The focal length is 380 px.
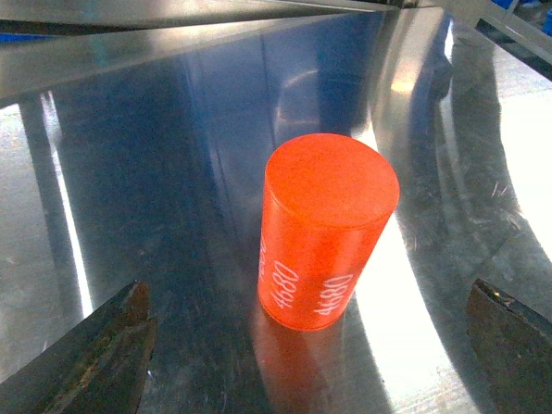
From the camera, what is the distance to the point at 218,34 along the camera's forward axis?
414 millimetres

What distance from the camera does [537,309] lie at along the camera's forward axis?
20.3cm

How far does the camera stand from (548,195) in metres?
0.270

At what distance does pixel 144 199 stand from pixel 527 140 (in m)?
0.316

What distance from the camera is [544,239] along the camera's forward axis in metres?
0.239

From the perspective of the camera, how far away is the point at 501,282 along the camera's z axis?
0.702ft

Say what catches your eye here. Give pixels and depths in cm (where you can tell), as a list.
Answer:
- small orange plastic cylinder capacitor [328, 231]: 12.3 cm
- reflective steel desk [157, 165]

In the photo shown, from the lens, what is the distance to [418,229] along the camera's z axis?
23.8cm

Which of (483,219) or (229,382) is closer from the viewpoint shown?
(229,382)

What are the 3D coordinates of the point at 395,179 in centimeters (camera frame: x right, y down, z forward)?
(4.4, -1.0, 13.7)

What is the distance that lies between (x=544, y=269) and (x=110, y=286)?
0.251m

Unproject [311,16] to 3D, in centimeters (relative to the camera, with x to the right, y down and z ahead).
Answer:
(4.5, -24.5, 47.6)

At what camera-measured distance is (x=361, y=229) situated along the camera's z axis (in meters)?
0.122

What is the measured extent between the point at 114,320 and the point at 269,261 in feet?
0.274

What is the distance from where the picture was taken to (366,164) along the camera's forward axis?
14.2 centimetres

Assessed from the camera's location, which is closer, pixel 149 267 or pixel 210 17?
pixel 149 267

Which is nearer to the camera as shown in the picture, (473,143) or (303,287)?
(303,287)

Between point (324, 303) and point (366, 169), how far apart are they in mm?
62
